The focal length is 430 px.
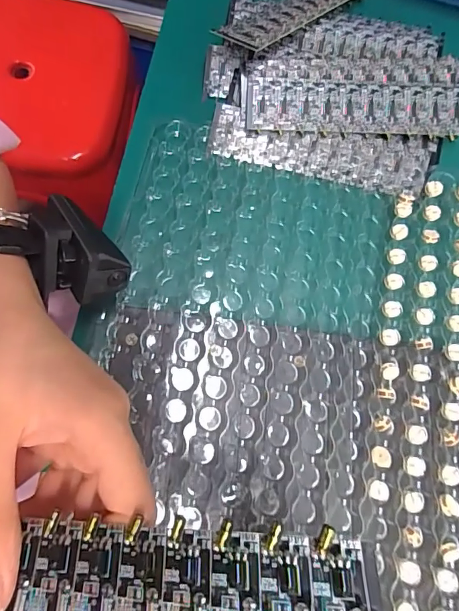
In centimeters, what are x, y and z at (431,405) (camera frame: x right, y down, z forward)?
(12.0, 5.7, 28.3)

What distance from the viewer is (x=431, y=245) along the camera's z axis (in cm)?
29.9

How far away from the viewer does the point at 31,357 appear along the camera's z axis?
6.53 inches

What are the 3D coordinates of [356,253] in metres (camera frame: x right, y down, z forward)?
(0.083, -0.037, 0.294)

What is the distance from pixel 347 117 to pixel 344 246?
98mm

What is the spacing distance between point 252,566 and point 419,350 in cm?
18.3

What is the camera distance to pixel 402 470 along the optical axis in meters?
0.275

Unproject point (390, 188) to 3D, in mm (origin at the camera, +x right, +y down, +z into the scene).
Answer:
(119, -89, 323)

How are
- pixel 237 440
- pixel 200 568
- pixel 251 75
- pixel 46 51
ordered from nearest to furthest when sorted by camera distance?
1. pixel 200 568
2. pixel 237 440
3. pixel 251 75
4. pixel 46 51

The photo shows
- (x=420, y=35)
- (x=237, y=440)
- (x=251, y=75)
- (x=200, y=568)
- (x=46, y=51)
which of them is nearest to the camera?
(x=200, y=568)

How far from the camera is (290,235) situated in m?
0.291

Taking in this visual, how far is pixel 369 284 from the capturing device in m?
0.293

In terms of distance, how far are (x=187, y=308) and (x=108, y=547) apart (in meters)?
0.143

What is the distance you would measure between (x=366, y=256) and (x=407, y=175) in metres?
0.081

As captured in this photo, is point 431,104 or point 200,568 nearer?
point 200,568

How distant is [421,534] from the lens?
27.1 cm

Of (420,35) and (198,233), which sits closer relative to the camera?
(198,233)

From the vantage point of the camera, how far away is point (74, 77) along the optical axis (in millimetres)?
573

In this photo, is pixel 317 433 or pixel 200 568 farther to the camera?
pixel 317 433

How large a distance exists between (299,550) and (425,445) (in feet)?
0.514

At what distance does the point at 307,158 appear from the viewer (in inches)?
12.39

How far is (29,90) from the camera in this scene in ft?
1.842

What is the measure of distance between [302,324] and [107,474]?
161 millimetres
